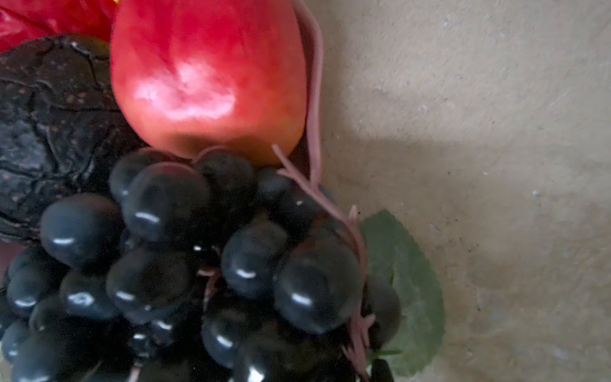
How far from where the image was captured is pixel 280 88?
0.10m

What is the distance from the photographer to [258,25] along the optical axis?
0.10 meters

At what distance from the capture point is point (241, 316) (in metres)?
0.08

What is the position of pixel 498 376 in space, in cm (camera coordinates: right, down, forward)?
(7.0, 6.3, 10.1)

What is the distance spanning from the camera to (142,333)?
4.17 inches

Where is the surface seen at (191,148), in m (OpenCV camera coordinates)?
(-0.034, -0.012, 0.104)

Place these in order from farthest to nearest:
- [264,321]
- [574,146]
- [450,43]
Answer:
[450,43]
[574,146]
[264,321]

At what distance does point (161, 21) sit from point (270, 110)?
0.120 ft

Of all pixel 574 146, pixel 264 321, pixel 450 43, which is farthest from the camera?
pixel 450 43

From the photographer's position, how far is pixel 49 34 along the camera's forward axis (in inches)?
5.51

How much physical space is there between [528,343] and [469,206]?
0.05 m

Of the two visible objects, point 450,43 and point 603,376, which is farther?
point 450,43

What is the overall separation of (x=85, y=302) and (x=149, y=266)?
0.03 metres

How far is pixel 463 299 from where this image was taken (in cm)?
10.9

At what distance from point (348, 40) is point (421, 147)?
5.7cm

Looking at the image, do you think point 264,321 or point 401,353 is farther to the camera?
point 401,353

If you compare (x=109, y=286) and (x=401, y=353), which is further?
(x=401, y=353)

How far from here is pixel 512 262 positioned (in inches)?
4.09

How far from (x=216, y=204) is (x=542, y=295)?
113mm

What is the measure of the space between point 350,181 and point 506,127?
2.55 inches

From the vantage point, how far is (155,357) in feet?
0.30

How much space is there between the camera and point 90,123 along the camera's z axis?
0.386ft

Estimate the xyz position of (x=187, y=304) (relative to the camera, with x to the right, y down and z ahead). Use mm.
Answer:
(-30, 28, 89)
